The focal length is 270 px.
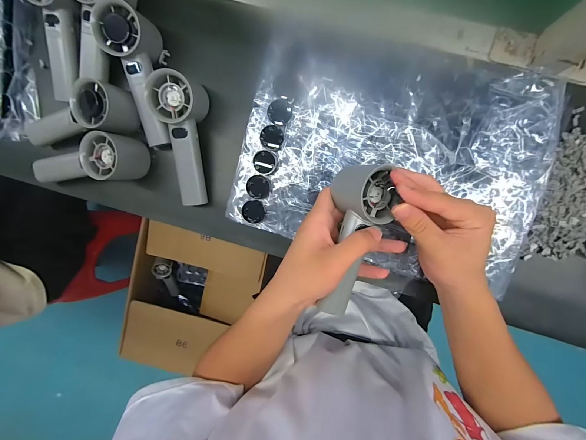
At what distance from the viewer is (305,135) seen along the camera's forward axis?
34.1 cm

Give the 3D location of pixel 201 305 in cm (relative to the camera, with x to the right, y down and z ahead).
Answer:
(-29.9, 28.0, 89.0)

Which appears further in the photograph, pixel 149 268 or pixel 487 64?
pixel 149 268

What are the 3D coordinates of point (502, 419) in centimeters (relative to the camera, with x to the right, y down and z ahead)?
(22.6, 21.5, 29.4)

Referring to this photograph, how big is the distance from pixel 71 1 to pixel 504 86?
514mm

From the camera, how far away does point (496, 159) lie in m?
0.315

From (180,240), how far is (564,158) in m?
0.884

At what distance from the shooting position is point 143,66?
33.2cm

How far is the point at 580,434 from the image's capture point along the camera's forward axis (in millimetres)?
270

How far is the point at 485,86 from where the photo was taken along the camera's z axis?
31.6 cm

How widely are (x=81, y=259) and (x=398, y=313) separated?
30.92 inches

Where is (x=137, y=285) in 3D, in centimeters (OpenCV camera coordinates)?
(-49.2, 20.7, 86.1)

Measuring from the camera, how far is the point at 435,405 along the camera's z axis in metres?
0.276

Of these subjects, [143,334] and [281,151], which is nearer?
[281,151]

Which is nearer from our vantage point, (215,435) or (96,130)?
(215,435)

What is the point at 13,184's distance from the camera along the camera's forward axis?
59.4 cm

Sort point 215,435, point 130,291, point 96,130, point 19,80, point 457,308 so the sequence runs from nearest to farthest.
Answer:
point 215,435
point 457,308
point 96,130
point 19,80
point 130,291

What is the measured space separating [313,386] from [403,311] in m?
0.308

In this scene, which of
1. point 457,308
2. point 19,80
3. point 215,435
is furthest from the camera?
point 19,80

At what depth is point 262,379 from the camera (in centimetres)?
35.6

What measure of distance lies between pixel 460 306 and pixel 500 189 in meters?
0.149

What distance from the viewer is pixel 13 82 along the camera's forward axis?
370mm

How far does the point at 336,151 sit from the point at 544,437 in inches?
14.75
